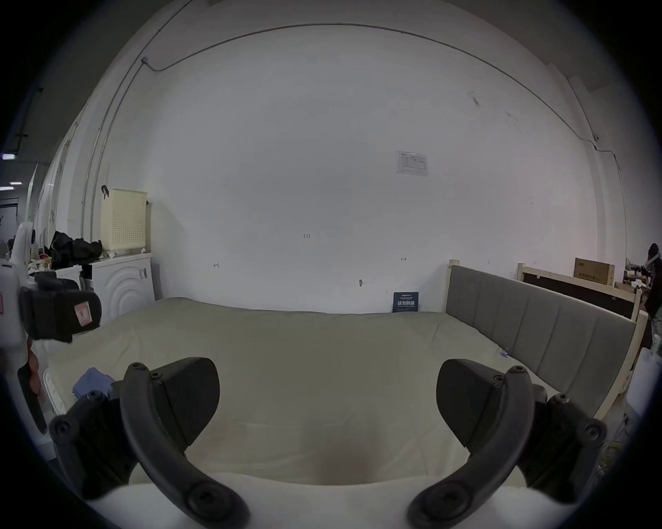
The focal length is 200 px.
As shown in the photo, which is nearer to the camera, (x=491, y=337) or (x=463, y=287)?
(x=491, y=337)

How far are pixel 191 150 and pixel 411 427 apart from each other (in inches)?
76.66

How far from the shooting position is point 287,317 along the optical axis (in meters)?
1.075

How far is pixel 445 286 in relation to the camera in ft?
3.962

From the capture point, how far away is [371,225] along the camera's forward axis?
1.170 m

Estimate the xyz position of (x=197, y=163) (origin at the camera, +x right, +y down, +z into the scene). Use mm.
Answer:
(-994, -755, 1103)

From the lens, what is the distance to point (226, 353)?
0.641 metres

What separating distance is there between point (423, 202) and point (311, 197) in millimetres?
719

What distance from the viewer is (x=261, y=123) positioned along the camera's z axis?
1069 mm

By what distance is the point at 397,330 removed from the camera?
913 mm

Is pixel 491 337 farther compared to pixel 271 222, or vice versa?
pixel 271 222

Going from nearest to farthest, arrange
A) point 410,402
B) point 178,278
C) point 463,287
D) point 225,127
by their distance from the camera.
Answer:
point 410,402 → point 463,287 → point 225,127 → point 178,278

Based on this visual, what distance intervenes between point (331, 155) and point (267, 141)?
450 millimetres

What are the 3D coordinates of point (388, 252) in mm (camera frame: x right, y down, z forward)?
(359, -77, 1189)

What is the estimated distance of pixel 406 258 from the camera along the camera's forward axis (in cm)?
119.3

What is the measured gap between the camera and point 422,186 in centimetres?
113.4

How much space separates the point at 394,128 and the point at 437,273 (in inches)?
40.67

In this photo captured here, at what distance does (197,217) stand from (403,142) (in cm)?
151.6

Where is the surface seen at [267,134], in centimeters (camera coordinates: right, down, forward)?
(-42.5, -87.3, 108.5)

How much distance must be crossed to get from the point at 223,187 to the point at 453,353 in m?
1.588

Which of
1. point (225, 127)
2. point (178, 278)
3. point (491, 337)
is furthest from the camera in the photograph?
point (178, 278)

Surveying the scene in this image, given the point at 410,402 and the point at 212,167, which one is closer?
the point at 410,402

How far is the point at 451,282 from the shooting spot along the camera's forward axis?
1090mm
